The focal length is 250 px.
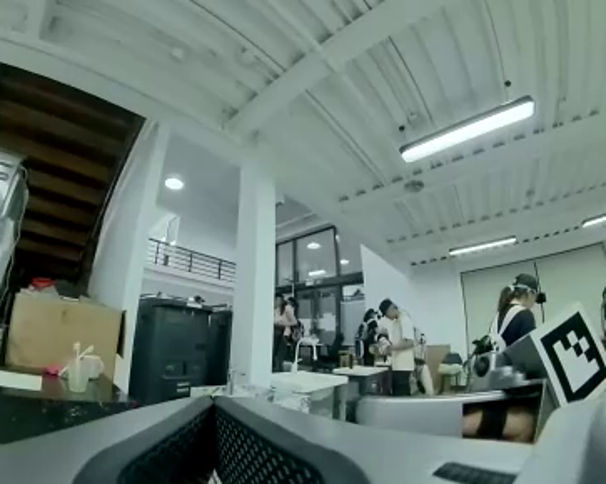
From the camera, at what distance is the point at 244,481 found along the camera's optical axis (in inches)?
2.39

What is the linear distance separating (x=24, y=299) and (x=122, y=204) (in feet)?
4.60

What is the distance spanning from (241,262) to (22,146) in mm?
2109

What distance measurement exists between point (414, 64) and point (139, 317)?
268.4 centimetres

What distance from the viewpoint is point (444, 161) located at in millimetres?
2773

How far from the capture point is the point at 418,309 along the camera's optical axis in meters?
5.67

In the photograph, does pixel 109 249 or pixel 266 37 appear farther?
pixel 109 249

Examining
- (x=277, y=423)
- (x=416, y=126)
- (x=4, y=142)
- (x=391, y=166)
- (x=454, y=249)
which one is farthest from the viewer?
(x=454, y=249)

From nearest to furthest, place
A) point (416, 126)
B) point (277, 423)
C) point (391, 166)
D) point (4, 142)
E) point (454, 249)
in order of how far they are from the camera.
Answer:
point (277, 423) → point (4, 142) → point (416, 126) → point (391, 166) → point (454, 249)

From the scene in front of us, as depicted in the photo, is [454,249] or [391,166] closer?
[391,166]

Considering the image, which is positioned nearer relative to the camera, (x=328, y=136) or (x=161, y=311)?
(x=161, y=311)

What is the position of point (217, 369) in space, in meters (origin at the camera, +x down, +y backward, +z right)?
(1.070, -1.848, -0.659)

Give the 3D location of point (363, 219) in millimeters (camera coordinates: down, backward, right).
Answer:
(-340, -3963, 907)

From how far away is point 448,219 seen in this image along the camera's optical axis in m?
4.08

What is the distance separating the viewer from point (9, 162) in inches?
29.85

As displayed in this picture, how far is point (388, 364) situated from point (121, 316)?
9.834 ft

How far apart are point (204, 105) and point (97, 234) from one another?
204.7 cm

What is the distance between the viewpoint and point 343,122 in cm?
224.4

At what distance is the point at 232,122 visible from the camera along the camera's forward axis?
198.5 cm

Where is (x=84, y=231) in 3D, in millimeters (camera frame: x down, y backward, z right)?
(-169, -1952, -2203)

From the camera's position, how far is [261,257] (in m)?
1.87

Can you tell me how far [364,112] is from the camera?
2.15 meters

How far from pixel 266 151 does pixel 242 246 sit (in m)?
0.96
